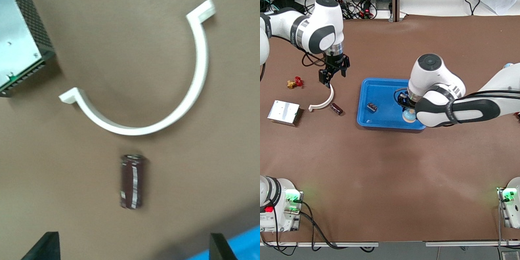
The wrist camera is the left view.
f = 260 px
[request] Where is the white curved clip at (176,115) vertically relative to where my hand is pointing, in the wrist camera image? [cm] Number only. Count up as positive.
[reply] 9.0
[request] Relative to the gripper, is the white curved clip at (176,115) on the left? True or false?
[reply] False
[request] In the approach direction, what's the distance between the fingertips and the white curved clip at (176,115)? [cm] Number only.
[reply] 11.8
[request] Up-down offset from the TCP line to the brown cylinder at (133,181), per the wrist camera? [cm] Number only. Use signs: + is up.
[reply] 1.4
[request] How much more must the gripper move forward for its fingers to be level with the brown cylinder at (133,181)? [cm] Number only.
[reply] 13.9
